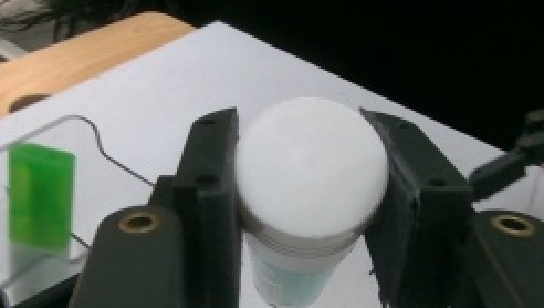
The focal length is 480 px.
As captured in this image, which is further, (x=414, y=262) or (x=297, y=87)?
(x=297, y=87)

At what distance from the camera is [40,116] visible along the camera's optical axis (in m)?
0.391

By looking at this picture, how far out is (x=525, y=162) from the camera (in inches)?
11.86

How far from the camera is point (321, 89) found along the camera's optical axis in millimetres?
510

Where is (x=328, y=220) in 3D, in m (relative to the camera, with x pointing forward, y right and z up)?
(0.091, 0.011, -0.013)

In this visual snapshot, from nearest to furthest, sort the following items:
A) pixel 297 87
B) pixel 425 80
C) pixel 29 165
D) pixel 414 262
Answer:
1. pixel 414 262
2. pixel 29 165
3. pixel 297 87
4. pixel 425 80

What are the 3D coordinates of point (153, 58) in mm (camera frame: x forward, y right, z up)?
(499, -121, 96)

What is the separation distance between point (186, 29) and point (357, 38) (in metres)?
0.461

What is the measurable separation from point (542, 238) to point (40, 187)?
6.75 inches

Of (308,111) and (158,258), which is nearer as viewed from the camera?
(158,258)

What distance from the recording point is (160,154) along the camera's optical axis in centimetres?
38.2

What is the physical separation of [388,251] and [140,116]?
356 millimetres

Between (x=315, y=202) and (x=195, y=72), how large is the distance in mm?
420

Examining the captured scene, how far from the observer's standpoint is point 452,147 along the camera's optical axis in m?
0.471

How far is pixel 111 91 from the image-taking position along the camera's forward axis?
43.8 centimetres

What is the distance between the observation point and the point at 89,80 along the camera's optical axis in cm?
44.6

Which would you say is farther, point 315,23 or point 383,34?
point 315,23

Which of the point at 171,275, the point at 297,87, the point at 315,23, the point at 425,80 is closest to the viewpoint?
the point at 171,275

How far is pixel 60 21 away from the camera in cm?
182.9

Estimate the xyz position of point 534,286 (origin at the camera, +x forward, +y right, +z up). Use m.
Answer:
(0.063, 0.035, -0.018)

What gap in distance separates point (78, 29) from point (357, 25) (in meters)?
1.230

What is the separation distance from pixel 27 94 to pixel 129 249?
0.430 m

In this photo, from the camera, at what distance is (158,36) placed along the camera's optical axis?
582 mm
